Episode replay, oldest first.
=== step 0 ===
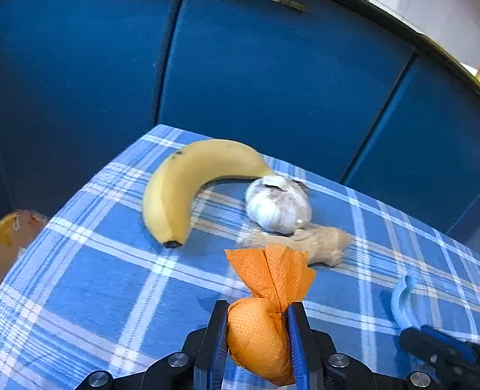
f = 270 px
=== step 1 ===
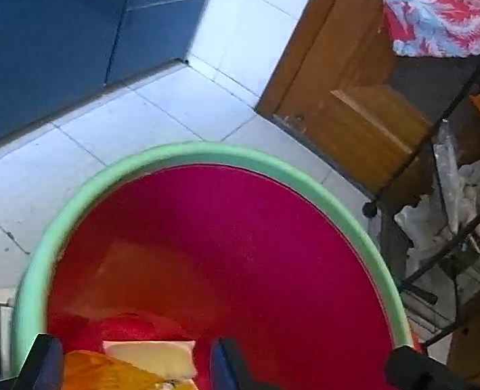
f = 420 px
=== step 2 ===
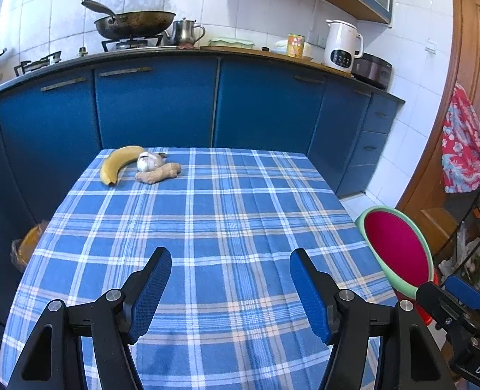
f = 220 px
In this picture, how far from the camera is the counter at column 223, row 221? 34.0 cm
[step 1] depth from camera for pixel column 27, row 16 66.3 cm
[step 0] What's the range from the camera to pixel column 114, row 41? 33.5 cm
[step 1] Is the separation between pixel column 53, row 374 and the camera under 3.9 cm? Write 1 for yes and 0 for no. 0
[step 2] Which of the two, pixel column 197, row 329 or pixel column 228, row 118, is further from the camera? Pixel column 228, row 118
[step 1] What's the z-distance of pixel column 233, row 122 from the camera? 126.6 cm
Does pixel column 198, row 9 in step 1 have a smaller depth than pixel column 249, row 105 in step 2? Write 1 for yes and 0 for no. 0
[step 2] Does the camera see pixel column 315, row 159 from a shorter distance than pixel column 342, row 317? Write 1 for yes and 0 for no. 0
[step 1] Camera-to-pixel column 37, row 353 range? 9.4 cm
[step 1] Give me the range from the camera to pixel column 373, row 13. 102.9 cm
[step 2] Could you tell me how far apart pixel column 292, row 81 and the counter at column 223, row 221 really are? 63.4 cm
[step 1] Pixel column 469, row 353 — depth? 94.2 cm
